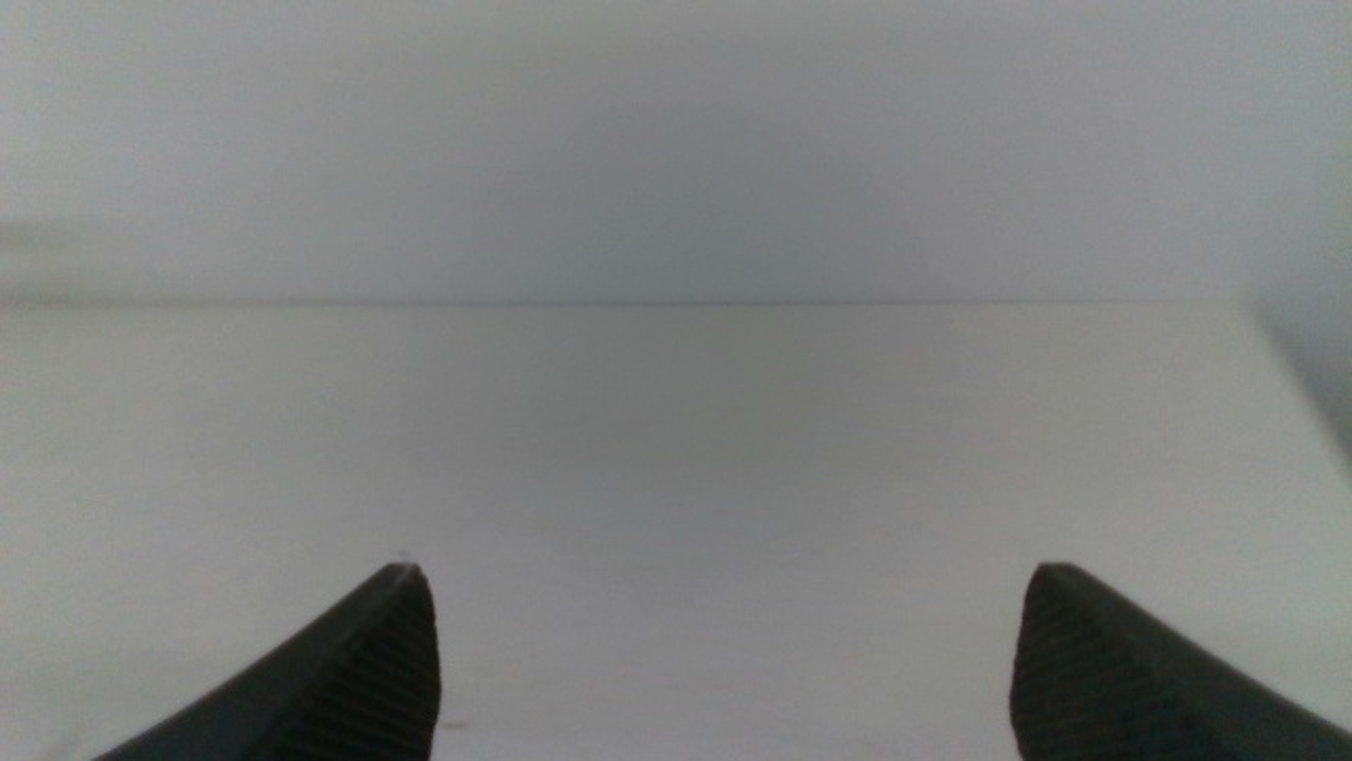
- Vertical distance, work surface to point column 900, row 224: 56 mm
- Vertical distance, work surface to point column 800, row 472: 0 mm
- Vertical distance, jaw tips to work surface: 203 mm
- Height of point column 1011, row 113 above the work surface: 123 mm
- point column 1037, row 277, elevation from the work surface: 19 mm
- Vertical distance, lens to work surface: 293 mm
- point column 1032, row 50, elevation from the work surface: 159 mm
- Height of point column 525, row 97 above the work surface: 142 mm
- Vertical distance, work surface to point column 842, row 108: 130 mm
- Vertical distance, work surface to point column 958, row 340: 0 mm
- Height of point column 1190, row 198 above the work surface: 71 mm
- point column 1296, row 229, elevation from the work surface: 50 mm
